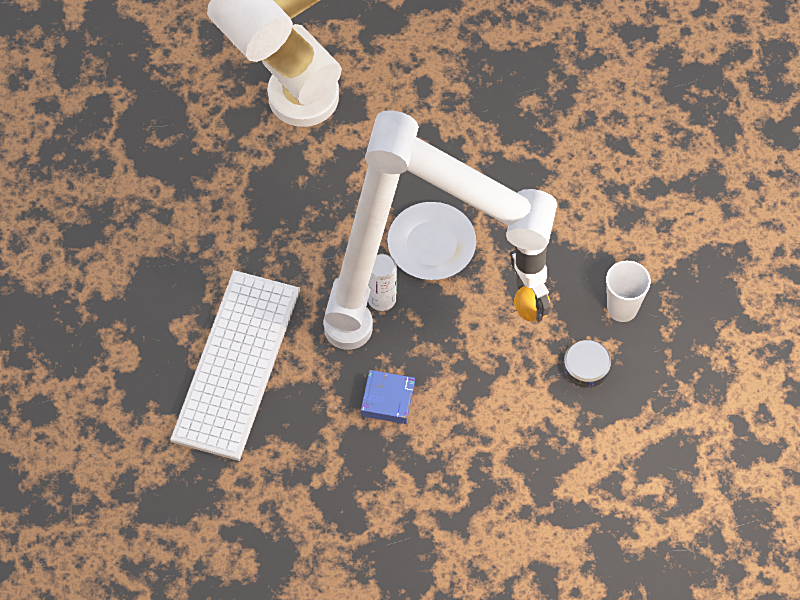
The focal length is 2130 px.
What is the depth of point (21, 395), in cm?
386.8
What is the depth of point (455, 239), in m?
4.013
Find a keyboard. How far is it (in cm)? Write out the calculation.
Position in the image: (235, 365)
Opposite edges: (202, 353), (269, 376)
Span in pixels = √((269 - 202)² + (376 - 353)²) = 71 px
Physical span ≈ 13.2 cm
Distance = focal length · physical span / span in pixels = 2130 · 13.2 / 71 = 396.0 cm
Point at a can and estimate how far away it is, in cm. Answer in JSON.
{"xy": [383, 283], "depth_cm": 384.5}
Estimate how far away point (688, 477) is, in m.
3.801
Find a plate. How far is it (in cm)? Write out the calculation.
Position in the image: (431, 240)
Opposite edges: (388, 241), (475, 241)
Span in pixels = 475 - 388 = 87 px
Physical span ≈ 16.3 cm
Distance = focal length · physical span / span in pixels = 2130 · 16.3 / 87 = 399.1 cm
